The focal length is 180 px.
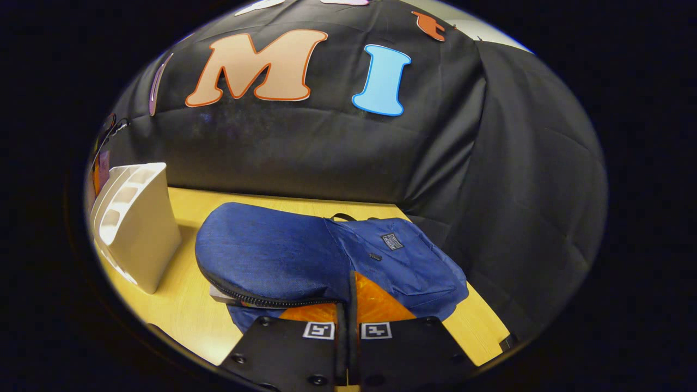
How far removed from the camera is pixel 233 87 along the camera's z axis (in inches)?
12.19

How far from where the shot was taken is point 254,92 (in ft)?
1.142

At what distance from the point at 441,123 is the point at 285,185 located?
0.655 meters

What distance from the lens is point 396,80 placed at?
17.51 inches

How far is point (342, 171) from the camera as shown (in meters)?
0.570

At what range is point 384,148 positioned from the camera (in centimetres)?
56.1

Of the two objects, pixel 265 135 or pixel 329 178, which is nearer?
pixel 265 135

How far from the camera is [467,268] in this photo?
691mm

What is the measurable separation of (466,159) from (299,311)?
90.6 cm

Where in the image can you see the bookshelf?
(136, 224)

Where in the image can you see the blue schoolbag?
[305, 253]

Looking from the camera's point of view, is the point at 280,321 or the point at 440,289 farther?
the point at 440,289

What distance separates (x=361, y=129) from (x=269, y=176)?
34.1 centimetres

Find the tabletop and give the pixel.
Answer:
(180, 310)

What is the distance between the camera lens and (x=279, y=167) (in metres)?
0.511

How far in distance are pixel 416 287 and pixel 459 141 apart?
0.725m

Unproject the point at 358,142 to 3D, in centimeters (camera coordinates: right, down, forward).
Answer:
(2.9, -21.3, 53.1)

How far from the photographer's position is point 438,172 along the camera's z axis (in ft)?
2.187

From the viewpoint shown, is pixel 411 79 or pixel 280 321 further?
pixel 411 79

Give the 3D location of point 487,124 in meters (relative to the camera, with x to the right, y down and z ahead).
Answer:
(0.685, -0.429, 0.581)
